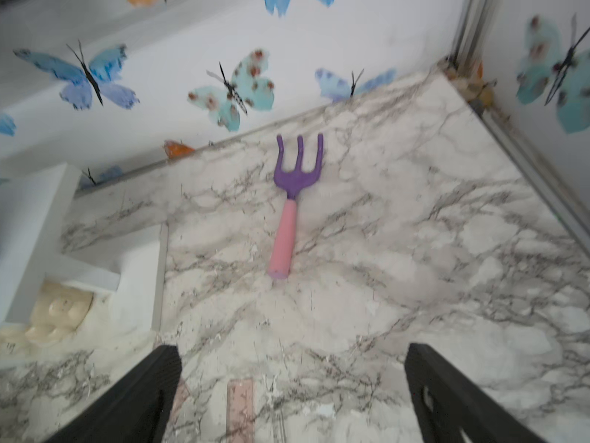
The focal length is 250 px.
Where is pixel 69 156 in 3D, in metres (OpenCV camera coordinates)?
(-0.423, -0.114, 0.447)

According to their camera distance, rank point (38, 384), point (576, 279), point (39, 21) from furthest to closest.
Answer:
point (38, 384)
point (39, 21)
point (576, 279)

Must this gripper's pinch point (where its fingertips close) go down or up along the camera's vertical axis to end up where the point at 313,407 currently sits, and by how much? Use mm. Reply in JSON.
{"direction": "down", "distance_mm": 123}

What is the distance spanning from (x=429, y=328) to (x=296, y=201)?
0.690 ft

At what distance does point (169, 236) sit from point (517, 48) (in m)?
0.575

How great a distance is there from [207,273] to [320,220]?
0.559 ft

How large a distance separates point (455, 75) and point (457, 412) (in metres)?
0.479

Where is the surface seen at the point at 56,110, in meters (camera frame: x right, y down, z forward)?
(-0.386, -0.168, 0.386)

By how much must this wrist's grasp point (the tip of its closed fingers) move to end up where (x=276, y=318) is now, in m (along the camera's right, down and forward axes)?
(-0.019, 0.056, 0.199)

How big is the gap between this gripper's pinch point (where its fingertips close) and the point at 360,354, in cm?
19.6

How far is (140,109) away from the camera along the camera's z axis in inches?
16.11

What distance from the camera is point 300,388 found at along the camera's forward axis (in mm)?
259

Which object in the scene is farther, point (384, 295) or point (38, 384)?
point (38, 384)

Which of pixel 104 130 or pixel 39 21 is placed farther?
pixel 104 130

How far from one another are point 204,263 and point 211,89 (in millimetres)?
265

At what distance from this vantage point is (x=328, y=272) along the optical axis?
0.304 metres

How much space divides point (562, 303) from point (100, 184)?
723 millimetres

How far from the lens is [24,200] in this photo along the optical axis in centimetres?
23.9

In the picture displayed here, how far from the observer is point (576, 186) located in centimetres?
30.0

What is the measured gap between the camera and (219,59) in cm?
37.4

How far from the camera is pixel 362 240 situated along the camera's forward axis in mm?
313

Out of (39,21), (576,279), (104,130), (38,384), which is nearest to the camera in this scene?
(576,279)

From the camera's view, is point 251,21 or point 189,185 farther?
point 189,185

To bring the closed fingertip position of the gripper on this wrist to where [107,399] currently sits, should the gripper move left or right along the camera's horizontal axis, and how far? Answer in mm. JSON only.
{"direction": "left", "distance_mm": 47}

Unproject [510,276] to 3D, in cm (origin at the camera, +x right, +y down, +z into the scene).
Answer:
(22.1, 5.3, 26.2)

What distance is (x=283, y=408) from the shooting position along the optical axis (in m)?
0.254

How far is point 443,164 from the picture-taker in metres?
0.333
